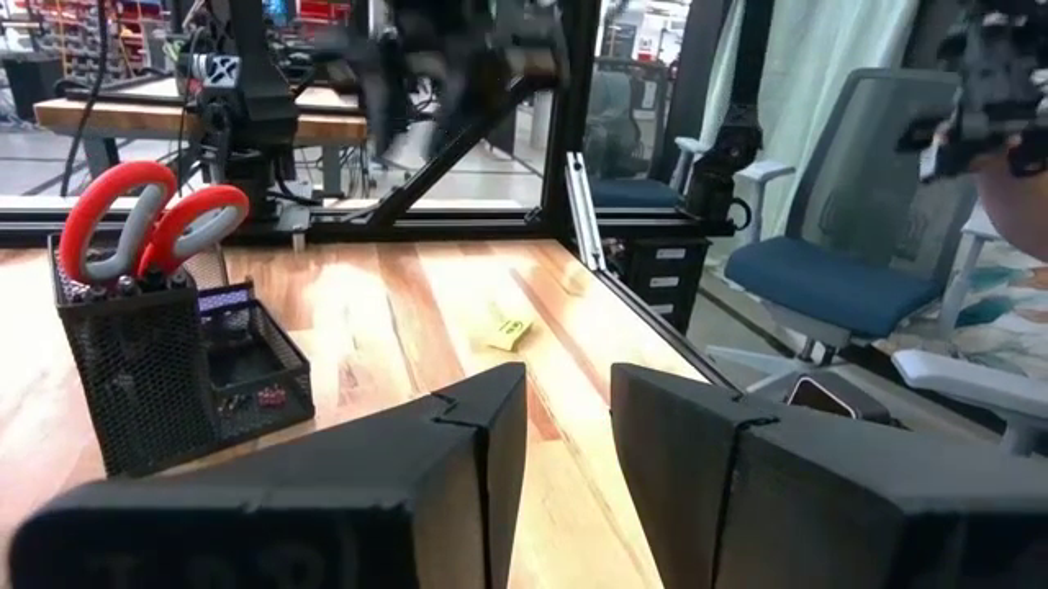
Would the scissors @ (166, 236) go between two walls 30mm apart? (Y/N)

N

